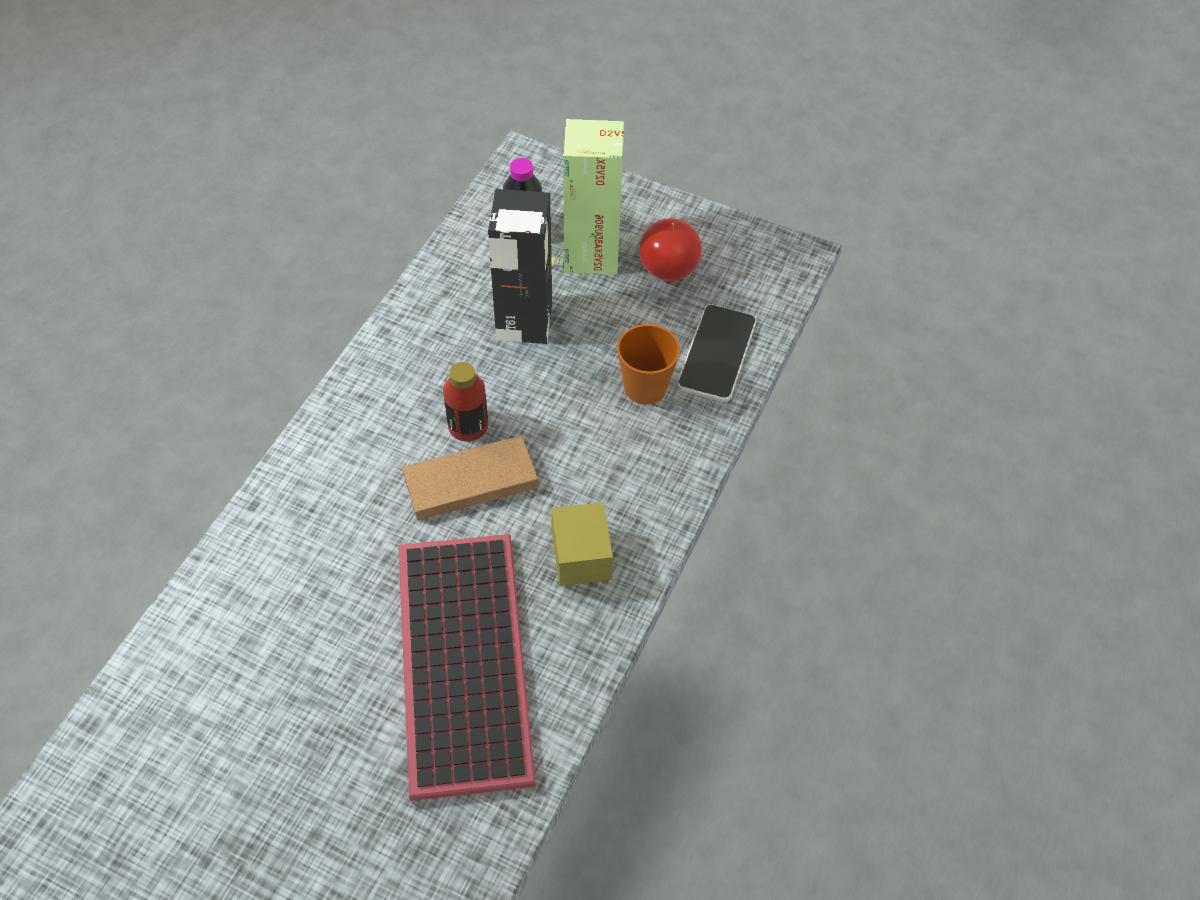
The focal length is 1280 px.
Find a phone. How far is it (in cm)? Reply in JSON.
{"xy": [717, 353], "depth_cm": 165.9}
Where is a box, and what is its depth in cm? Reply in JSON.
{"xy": [521, 265], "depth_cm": 155.1}
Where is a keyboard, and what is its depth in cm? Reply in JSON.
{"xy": [463, 669], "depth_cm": 139.7}
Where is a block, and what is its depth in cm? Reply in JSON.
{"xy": [581, 544], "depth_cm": 144.3}
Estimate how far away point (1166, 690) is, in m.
2.282
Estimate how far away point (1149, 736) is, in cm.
223.2
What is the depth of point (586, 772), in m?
2.177
